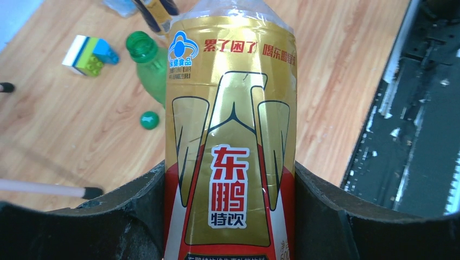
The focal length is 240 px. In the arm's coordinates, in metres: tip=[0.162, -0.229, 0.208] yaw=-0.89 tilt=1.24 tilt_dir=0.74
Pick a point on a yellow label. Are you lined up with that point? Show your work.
Yellow label: pixel (232, 91)
Going straight down, the gripper lands at: (232, 159)
Offset right in the image ≈ 0.011 m
Offset up in the image ≈ 0.012 m
Image right, in the arm's axes = (cos(yaw), sin(yaw)) = (cos(-0.89), sin(-0.89)) = (0.629, -0.777)
Image up, in the arm's axes = (-sin(yaw), cos(yaw)) = (0.777, 0.629)
Move = offset right × image right + offset up × image up = 0.011 × (0.629, -0.777) + 0.012 × (0.777, 0.629) = (0.016, -0.001) m
Target = tip + move = (0.162, -0.229) + (0.016, -0.001) = (0.178, -0.230) m
Length of the move = √(0.016² + (-0.001)²) = 0.016 m
Lined up (within 0.02 m)? 0.016 < 0.02, so yes
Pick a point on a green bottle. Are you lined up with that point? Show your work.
Green bottle: pixel (149, 55)
Going straight down, the gripper lands at: (232, 159)
Offset right in the image ≈ -0.099 m
Offset up in the image ≈ 0.128 m
Image right, in the arm's axes = (cos(yaw), sin(yaw)) = (cos(-0.89), sin(-0.89)) = (0.629, -0.777)
Image up, in the arm's axes = (-sin(yaw), cos(yaw)) = (0.777, 0.629)
Move = offset right × image right + offset up × image up = -0.099 × (0.629, -0.777) + 0.128 × (0.777, 0.629) = (0.037, 0.157) m
Target = tip + move = (0.162, -0.229) + (0.037, 0.157) = (0.199, -0.072) m
Length of the move = √(0.037² + 0.157²) = 0.161 m
Lined up (within 0.02 m)? 0.161 ≥ 0.02, so no
